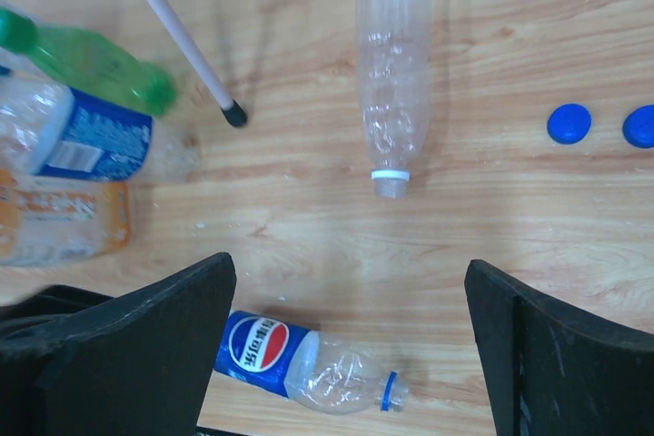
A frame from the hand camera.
From the camera's view, to catch the green bottle at x=74, y=54 before it topples sideways into the blue cap at x=649, y=123, put the support on its right or left side?
=> right
Counting objects from the left edge of the photo, would the green bottle at x=74, y=54 be counted before the blue cap at x=649, y=123?
=> yes
